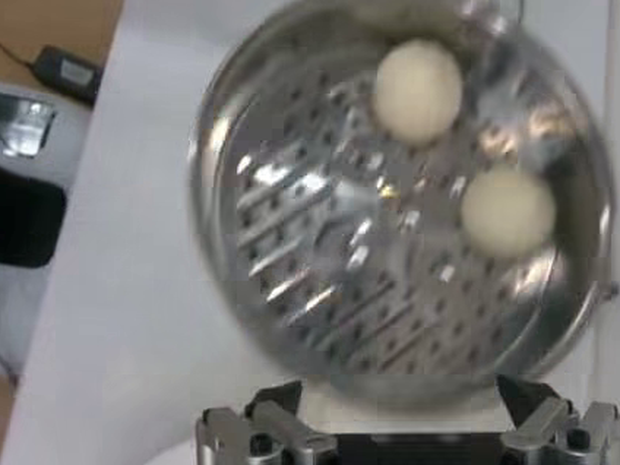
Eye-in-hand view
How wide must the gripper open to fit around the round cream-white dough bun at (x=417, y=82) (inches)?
2.7 in
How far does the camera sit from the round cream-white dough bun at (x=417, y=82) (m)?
0.361 m
